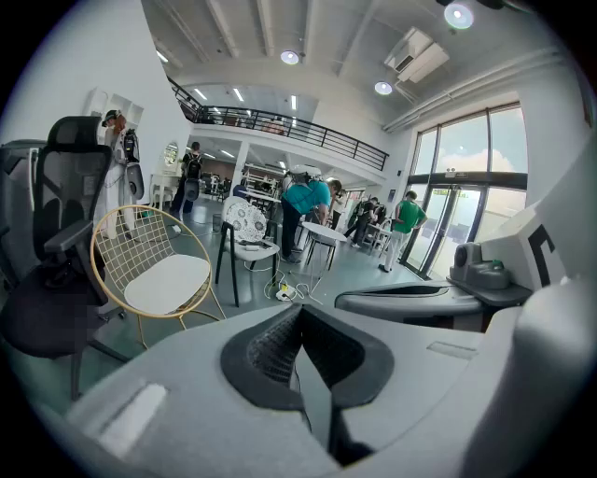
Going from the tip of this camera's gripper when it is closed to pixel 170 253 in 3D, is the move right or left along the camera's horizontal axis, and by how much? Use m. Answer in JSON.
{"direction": "left", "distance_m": 1.501}

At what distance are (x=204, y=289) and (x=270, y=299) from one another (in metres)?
0.737

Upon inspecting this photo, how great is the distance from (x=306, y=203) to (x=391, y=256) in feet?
7.028

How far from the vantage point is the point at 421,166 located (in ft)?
10.920

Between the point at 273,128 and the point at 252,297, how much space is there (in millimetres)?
5289

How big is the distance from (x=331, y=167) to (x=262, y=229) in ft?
15.184

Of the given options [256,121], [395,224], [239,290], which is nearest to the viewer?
[239,290]

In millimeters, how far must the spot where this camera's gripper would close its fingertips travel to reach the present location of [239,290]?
1266

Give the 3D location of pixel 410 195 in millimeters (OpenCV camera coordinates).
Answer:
(2189, -816, 2317)

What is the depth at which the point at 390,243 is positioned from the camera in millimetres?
2632

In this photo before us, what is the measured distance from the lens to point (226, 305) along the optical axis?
963 mm

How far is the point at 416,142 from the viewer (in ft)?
11.055

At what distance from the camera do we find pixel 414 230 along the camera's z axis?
10.398 ft

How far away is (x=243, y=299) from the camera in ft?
3.574

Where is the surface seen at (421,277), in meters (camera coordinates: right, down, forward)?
(2.941, 0.999, 2.745)

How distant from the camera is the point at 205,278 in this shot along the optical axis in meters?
0.548

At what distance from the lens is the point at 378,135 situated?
4316 mm

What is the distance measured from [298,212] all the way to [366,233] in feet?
9.654

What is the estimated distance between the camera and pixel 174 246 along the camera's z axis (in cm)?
141.0

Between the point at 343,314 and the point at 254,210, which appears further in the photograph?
the point at 254,210

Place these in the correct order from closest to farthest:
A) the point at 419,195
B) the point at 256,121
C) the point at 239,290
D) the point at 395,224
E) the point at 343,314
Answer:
the point at 343,314
the point at 239,290
the point at 395,224
the point at 419,195
the point at 256,121

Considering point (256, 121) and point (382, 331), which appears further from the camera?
point (256, 121)

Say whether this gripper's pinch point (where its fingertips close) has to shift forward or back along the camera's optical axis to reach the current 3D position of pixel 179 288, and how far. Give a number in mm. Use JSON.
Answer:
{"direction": "forward", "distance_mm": 335}

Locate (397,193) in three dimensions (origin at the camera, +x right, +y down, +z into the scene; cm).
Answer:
(311.3, -137.6, 388.1)

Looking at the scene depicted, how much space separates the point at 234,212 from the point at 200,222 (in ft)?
5.917

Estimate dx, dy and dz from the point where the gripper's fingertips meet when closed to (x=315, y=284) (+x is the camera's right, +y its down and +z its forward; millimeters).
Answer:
(174, 505, 1490)

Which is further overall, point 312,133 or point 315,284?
point 312,133
